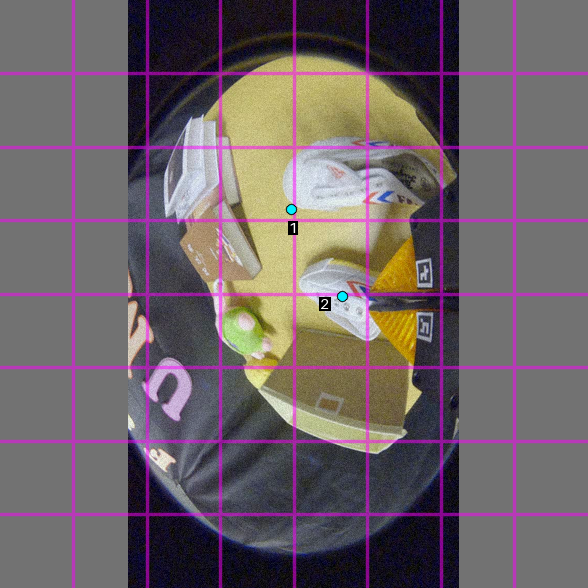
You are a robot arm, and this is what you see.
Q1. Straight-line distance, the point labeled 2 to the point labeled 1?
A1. Roughly 174 mm.

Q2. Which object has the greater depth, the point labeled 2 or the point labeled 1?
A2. The point labeled 1 is more distant.

